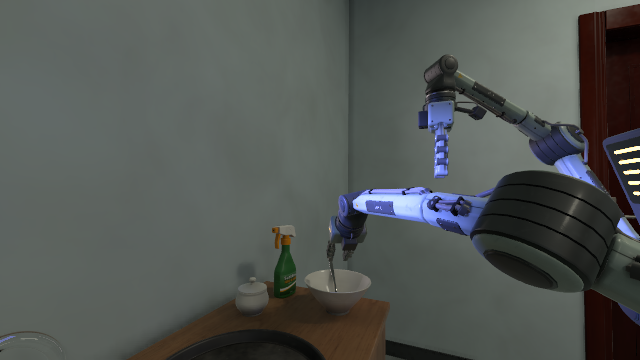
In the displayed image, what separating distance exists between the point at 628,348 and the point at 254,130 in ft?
7.609

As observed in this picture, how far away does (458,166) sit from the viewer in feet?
5.611

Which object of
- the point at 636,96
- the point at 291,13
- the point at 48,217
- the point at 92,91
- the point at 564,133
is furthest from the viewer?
the point at 636,96

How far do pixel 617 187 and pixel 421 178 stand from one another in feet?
3.463

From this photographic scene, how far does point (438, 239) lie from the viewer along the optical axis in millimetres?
1742

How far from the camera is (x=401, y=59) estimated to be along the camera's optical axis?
73.73 inches

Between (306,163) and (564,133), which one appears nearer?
(564,133)

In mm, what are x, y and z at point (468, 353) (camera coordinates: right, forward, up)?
(939, 1655, -1097)

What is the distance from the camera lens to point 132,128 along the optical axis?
55.1 cm

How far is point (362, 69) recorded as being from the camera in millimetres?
1982

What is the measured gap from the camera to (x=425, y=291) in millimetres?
1763

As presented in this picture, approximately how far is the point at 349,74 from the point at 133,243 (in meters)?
1.855

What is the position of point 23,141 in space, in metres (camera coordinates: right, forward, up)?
(-0.457, 0.403, 0.059)

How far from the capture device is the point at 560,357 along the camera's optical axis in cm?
148.0

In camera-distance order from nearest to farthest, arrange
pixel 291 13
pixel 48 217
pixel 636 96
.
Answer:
1. pixel 48 217
2. pixel 291 13
3. pixel 636 96

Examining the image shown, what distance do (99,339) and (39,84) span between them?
18.21 inches

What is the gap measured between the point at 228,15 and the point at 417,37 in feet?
4.883

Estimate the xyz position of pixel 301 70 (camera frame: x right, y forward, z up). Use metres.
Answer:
(-0.090, 1.280, 0.536)

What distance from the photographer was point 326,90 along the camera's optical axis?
1.589 m

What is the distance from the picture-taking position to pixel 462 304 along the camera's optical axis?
1676 mm

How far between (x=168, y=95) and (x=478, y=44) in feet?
6.136

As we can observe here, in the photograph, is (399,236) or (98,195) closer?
(98,195)

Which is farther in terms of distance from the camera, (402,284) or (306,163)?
(402,284)
